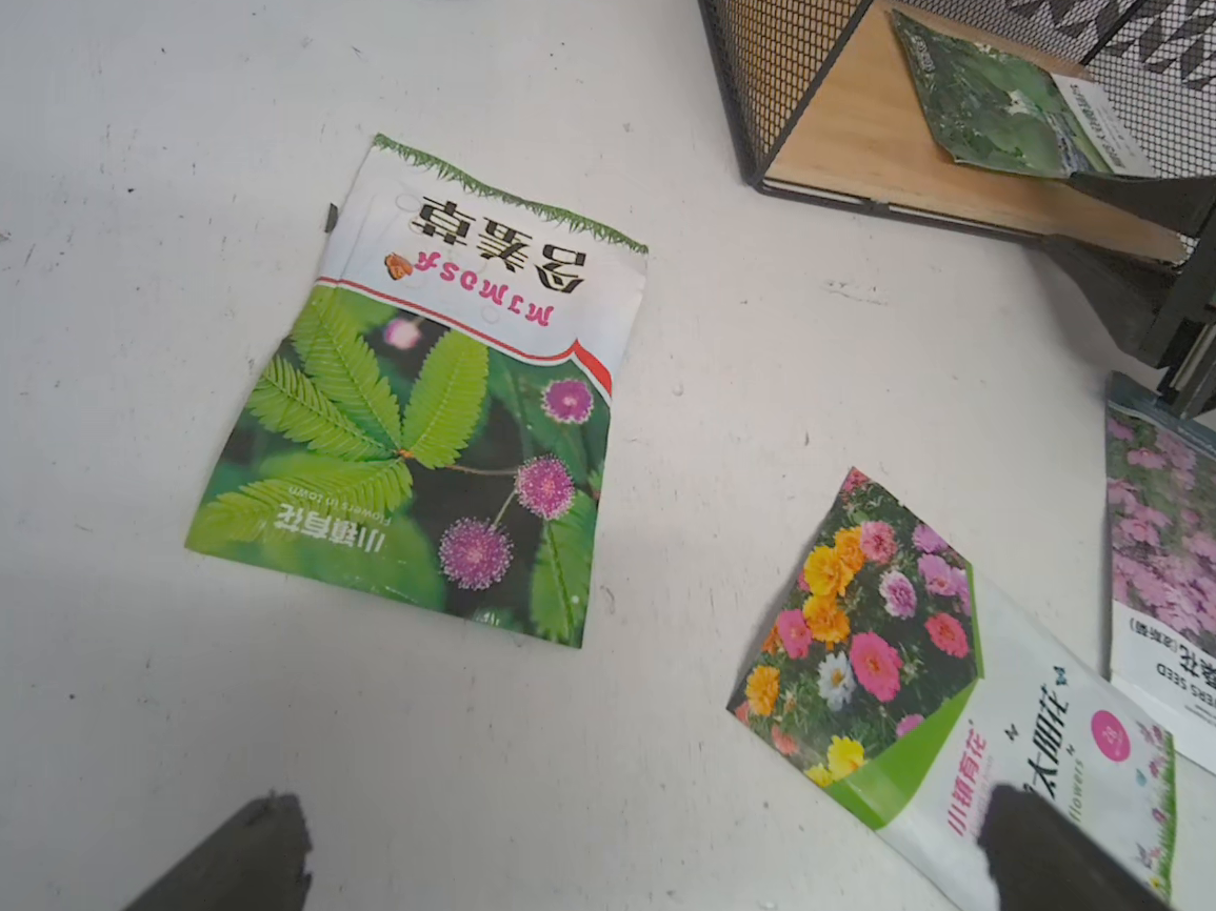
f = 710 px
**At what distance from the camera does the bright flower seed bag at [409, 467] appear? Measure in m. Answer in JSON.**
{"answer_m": 0.206}

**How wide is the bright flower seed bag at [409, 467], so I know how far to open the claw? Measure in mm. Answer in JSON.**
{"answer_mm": 104}

